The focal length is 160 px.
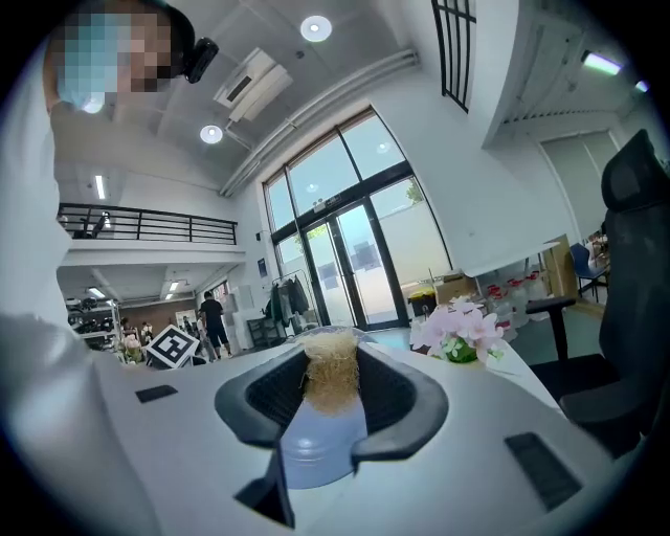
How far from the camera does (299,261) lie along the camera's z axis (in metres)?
3.499

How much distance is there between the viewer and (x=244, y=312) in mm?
3644

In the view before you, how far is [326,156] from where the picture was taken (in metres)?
3.165

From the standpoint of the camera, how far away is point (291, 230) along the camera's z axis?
356.4 cm

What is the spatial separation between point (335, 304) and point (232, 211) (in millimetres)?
4174

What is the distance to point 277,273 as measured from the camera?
372.4 cm

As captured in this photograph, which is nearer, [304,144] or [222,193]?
[304,144]

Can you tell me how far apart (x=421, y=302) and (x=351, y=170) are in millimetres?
2714

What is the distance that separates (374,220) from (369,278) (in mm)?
1049

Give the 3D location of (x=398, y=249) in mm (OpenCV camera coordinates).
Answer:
(1110, -247, 2512)

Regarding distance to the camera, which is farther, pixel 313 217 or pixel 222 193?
pixel 222 193

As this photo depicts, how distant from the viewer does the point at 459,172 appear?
68.29 inches

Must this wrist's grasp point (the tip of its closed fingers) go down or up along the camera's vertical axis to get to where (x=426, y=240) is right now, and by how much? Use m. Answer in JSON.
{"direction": "up", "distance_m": 0.437}

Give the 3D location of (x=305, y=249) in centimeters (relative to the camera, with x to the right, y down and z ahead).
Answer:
(-57.6, -32.0, 337.2)

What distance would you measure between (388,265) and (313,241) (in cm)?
164.7

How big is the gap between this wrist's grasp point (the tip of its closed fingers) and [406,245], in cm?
266.4

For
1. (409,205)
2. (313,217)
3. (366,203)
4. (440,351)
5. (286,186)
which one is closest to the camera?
(440,351)

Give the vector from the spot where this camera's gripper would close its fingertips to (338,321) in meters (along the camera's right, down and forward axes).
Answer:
(0.145, 1.107, 2.966)

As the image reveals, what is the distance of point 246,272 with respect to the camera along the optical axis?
13.520 feet

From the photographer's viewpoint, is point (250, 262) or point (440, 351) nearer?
point (440, 351)

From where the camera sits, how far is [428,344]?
0.939 feet

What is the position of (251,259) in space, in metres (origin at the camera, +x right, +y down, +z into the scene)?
(-2.139, -0.143, 3.963)

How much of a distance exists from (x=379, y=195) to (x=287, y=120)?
105.87 inches

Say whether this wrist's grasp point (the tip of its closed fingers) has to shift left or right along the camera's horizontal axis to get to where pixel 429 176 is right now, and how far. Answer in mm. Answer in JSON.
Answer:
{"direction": "right", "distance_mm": 1478}

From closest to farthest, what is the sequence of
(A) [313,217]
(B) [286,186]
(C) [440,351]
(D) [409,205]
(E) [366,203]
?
(C) [440,351]
(D) [409,205]
(E) [366,203]
(A) [313,217]
(B) [286,186]

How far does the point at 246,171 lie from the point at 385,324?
4.942m

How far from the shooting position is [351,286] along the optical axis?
9.597ft
